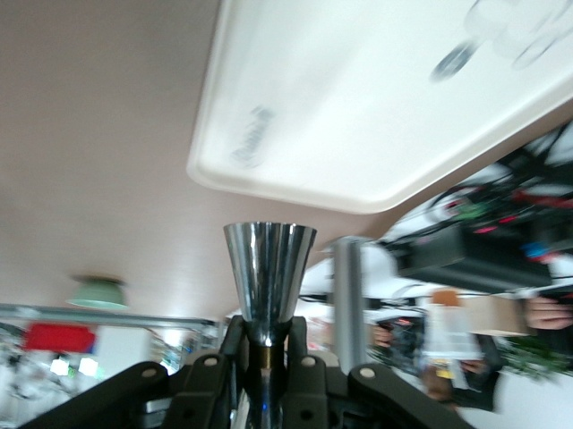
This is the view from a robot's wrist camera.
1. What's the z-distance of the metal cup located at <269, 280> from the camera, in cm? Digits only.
14.3
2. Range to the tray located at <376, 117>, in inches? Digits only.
10.4
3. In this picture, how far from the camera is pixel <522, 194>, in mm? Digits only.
369
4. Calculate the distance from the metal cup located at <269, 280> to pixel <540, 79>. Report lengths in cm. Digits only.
22.4
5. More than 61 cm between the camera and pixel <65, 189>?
no
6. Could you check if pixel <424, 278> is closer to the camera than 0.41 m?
no
